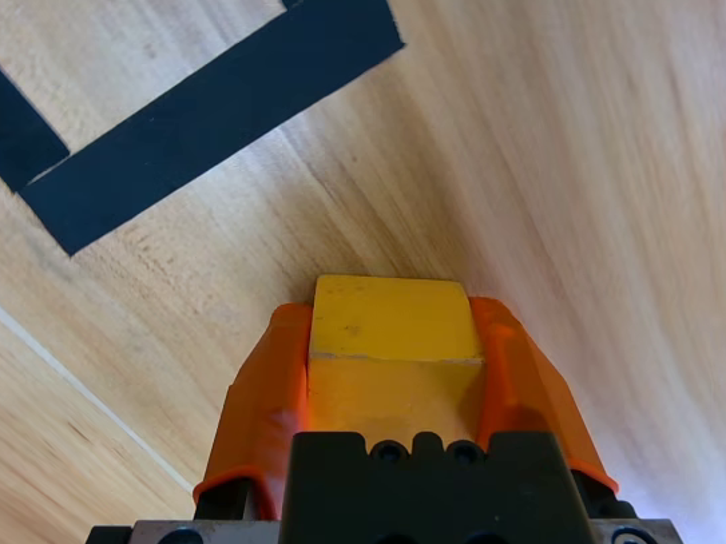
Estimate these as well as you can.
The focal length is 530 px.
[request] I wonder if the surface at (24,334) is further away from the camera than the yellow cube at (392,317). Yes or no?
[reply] Yes.
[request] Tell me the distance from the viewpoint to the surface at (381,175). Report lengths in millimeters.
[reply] 134 millimeters.
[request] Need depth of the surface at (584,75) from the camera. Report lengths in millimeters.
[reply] 125 millimeters.
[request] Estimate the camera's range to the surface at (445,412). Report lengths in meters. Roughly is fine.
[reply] 0.12 meters.
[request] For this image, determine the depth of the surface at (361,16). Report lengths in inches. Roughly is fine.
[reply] 5 inches.
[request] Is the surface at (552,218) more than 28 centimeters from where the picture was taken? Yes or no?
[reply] No.
